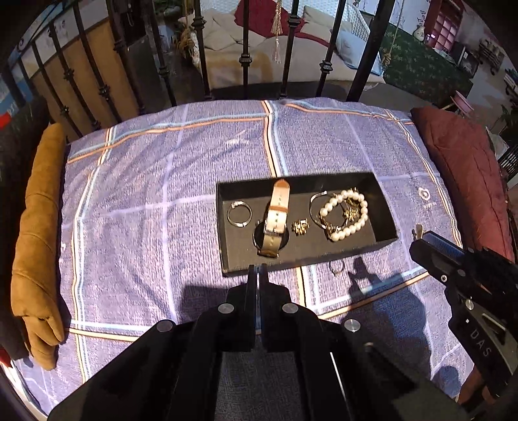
I need to know which is nearer the camera, the beige-strap watch or the black tray.
Answer:
The beige-strap watch sits closer.
will need to grip the beige-strap watch, how wide is it
Answer:
The beige-strap watch: about 2 centimetres.
Okay, and how long is the beige-strap watch?
Answer:
It comes to about 8 centimetres.
Can you measure the plaid bedsheet @ (x=139, y=260) to the black tray @ (x=310, y=249)?
Answer:
Just about 20 centimetres.
